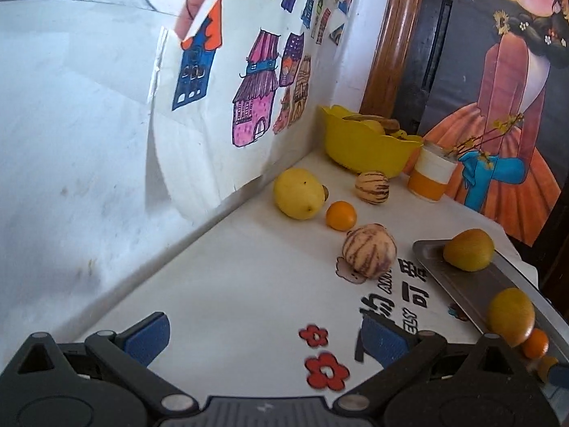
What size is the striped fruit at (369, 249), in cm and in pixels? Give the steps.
Physical span: about 4.9 cm
Opposite edges: (354, 230), (387, 271)
Span in pixels = sqrt((387 - 354)^2 + (271 - 230)^2) = 53 px
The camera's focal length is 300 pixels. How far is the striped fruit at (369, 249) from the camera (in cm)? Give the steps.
Distance = focal length * physical span / span in pixels = 300 * 4.9 / 53 = 27.7 cm
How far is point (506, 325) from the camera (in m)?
0.204
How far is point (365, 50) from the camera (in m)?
0.556
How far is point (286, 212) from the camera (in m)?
0.325
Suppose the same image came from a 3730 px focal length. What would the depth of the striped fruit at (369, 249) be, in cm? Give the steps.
Distance = focal length * physical span / span in pixels = 3730 * 4.9 / 53 = 344.8 cm
